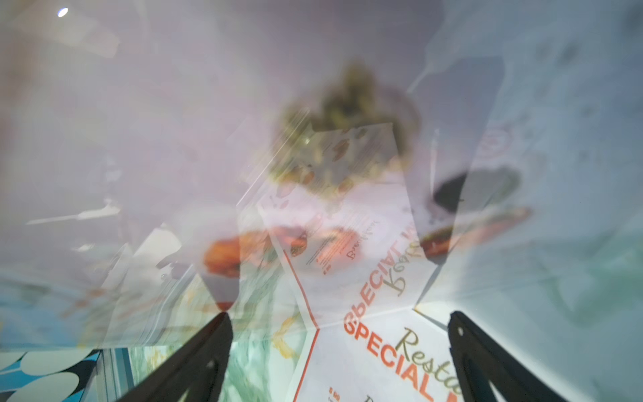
| distance from camera to pixel (502, 298) | 11.7 centimetres |
| depth to pixel (490, 373) | 7.1 centimetres |
| pixel (434, 353) camera distance | 12.7 centimetres |
| pixel (418, 305) z-depth | 13.5 centimetres |
| pixel (567, 333) or pixel (469, 350) farther away | Pixel (567, 333) |
